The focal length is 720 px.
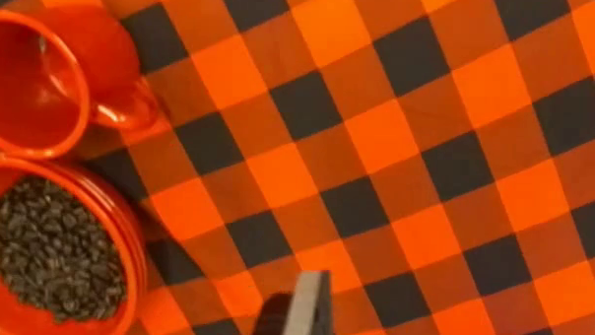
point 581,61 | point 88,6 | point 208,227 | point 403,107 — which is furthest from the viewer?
point 208,227

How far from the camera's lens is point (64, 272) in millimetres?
583

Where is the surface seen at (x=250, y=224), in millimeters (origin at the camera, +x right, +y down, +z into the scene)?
(-34, 42, 541)

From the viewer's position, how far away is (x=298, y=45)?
0.480 metres

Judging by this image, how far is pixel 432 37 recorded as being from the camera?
17.72 inches

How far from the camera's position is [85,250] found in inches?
22.44

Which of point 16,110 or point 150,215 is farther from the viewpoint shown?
point 150,215

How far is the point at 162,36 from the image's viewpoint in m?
0.509

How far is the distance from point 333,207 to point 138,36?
176mm

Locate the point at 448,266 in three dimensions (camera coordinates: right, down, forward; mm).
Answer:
(107, 70, 502)

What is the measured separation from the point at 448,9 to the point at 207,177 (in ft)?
0.696

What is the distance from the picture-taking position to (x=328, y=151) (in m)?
0.500

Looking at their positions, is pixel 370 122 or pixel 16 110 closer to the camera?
pixel 370 122

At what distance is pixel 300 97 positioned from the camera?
49.3cm

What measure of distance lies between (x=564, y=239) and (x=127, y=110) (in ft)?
0.995

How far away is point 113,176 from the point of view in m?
0.564

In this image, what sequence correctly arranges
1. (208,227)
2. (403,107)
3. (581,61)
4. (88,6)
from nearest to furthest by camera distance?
(581,61) → (403,107) → (88,6) → (208,227)

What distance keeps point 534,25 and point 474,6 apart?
0.038 m

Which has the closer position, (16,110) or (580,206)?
(580,206)

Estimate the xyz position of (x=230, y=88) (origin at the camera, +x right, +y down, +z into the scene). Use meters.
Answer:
(-0.045, -0.053, 0.507)

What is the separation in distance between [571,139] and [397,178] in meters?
0.118

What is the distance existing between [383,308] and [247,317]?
112 millimetres

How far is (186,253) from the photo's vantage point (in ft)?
1.872
